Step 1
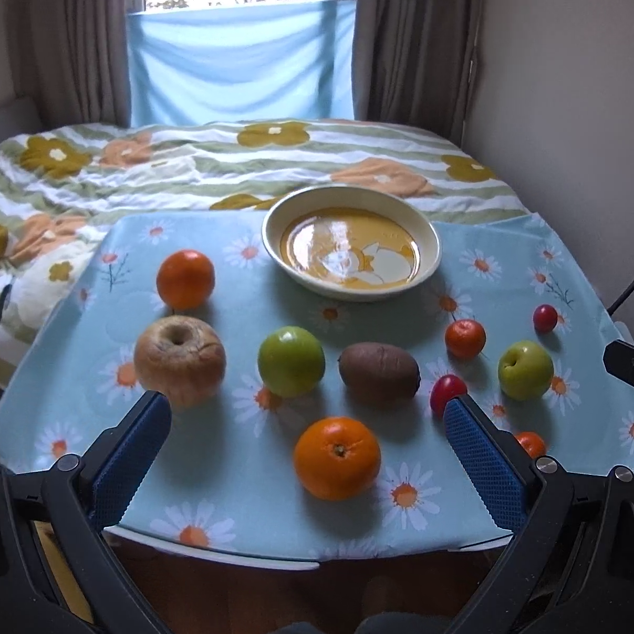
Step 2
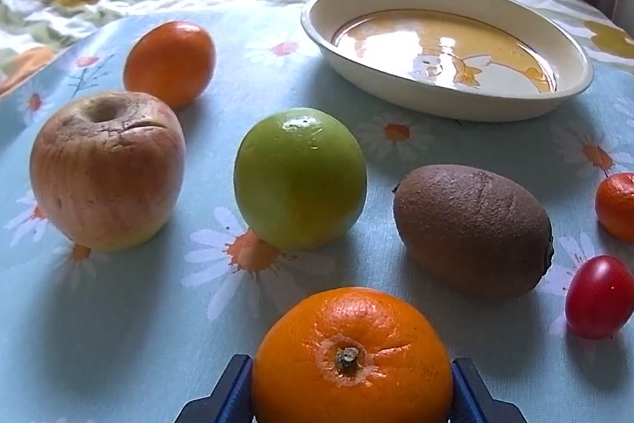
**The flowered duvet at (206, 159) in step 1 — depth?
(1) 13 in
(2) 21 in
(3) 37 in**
(3)

